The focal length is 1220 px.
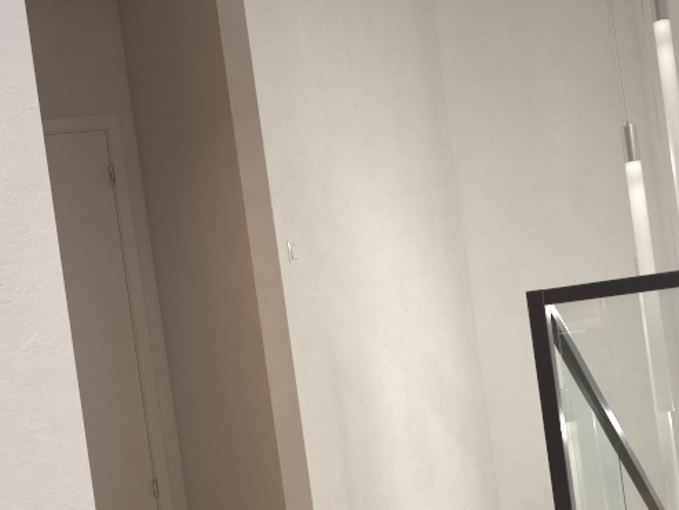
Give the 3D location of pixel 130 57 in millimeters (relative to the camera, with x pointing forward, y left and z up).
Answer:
(5827, 993, 933)

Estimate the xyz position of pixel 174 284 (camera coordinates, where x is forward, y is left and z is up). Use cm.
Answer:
(554, 75, -13)

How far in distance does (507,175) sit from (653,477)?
10.2ft

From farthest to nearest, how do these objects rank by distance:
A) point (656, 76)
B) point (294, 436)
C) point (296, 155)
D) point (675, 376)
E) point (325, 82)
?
point (656, 76) > point (325, 82) > point (296, 155) > point (294, 436) > point (675, 376)

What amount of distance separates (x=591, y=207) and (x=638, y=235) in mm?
2022

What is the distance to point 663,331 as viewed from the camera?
372cm

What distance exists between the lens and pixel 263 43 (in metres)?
4.57

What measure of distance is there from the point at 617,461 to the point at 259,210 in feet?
5.07

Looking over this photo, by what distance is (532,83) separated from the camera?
6744mm

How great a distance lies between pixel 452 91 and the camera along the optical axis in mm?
6560

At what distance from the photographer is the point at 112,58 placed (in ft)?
19.4

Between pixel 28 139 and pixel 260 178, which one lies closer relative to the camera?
pixel 28 139

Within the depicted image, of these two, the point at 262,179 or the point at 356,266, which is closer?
the point at 262,179

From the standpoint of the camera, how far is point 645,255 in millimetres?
4789

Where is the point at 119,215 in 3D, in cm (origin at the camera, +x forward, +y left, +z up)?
(583, 106, 19)

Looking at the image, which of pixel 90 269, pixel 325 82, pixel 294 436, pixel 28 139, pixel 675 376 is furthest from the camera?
pixel 90 269

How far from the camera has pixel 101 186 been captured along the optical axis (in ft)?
19.1

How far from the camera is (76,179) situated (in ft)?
18.9

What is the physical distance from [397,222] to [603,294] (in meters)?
1.93

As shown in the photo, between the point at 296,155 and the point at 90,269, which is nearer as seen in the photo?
the point at 296,155

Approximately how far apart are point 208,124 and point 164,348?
147 centimetres

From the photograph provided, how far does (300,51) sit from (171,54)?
614 mm

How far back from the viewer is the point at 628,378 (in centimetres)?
376
